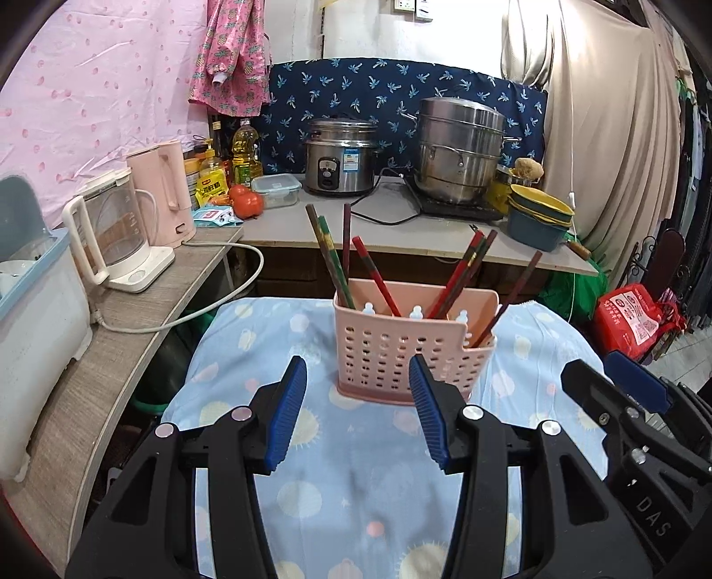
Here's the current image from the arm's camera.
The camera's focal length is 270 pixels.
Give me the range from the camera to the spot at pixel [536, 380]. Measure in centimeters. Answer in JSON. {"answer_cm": 34.7}
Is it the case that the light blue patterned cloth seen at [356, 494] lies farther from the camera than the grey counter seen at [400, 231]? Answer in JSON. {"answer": false}
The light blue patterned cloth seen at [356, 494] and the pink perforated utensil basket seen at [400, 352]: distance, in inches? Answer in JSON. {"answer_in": 6.8}
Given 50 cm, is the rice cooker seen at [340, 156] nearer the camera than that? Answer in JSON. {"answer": false}
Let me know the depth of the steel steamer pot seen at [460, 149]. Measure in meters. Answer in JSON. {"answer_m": 0.669}
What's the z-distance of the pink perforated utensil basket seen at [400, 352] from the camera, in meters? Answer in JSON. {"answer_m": 0.287}
